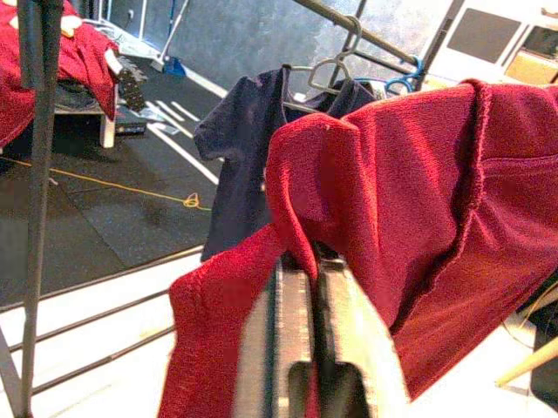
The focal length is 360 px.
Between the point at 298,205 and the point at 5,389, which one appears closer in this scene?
the point at 298,205

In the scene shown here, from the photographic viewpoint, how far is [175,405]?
11.7 centimetres

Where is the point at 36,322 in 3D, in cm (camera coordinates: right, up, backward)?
(-39.5, -19.3, -56.3)

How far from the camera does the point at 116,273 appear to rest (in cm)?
106.6

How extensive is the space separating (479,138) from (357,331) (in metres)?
0.093

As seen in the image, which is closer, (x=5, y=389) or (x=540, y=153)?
(x=540, y=153)

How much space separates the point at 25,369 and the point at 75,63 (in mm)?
1086

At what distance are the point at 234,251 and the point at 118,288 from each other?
1.055 metres

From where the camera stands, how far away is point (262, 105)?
69.6 centimetres

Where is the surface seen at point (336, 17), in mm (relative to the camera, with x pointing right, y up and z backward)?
(99, 327, -610)

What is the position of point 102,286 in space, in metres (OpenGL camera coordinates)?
(-0.516, -0.242, -1.016)

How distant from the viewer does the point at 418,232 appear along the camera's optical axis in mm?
121

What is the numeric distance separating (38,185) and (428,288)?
49.0cm

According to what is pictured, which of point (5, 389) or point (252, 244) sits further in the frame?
point (5, 389)

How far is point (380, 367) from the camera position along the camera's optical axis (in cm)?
6.3

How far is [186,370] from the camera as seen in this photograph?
11.7 cm

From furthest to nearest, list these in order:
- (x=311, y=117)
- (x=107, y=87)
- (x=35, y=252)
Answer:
1. (x=107, y=87)
2. (x=35, y=252)
3. (x=311, y=117)

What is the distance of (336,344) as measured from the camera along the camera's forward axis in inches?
2.55

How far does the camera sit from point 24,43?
1.047 feet

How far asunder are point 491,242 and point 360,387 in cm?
10.7

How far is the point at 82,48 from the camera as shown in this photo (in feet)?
4.303

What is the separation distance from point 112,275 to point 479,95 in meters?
1.126

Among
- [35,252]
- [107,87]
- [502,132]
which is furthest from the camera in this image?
[107,87]
